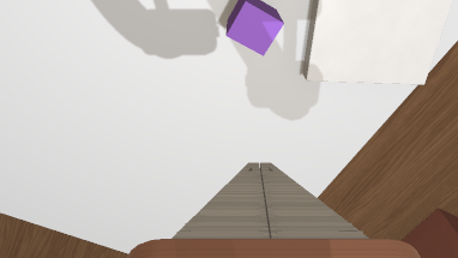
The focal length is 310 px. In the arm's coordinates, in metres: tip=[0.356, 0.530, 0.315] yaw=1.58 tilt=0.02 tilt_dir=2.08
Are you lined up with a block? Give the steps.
Block: at (253, 23)
Spot straight below the gripper: (244, 28)
Offset right in the image ≈ 0.011 m
Offset up in the image ≈ 0.006 m
Image right, in the arm's axes = (cos(yaw), sin(yaw)) = (cos(1.58), sin(1.58)) = (-0.009, 1.000)
Image up, in the arm's axes = (-sin(yaw), cos(yaw)) = (-1.000, -0.009)
Move = offset right · image right + offset up · image up = 0.011 · (-0.009, 1.000) + 0.006 · (-1.000, -0.009) = (-0.006, 0.011) m
Goal = tip + move = (0.356, 0.530) + (-0.006, 0.011) = (0.350, 0.541) m
Distance to move = √((-0.006)² + 0.011²) = 0.013 m
Lined up (within 0.02 m)? 0.013 < 0.02, so yes
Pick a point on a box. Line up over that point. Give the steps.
Box: at (377, 24)
Spot straight below the gripper: (244, 28)
Offset right in the image ≈ 0.176 m
Offset up in the image ≈ -0.008 m
Image right, in the arm's axes = (cos(yaw), sin(yaw)) = (cos(1.58), sin(1.58)) = (-0.009, 1.000)
Image up, in the arm's axes = (-sin(yaw), cos(yaw)) = (-1.000, -0.009)
Move = offset right · image right + offset up · image up = 0.176 · (-0.009, 1.000) + (-0.008) · (-1.000, -0.009) = (0.006, 0.176) m
Goal = tip + move = (0.356, 0.530) + (0.006, 0.176) = (0.362, 0.706) m
Distance to move = √(0.006² + 0.176²) = 0.176 m
Lined up before moving (within 0.02 m)? 0.176 ≥ 0.02, so no
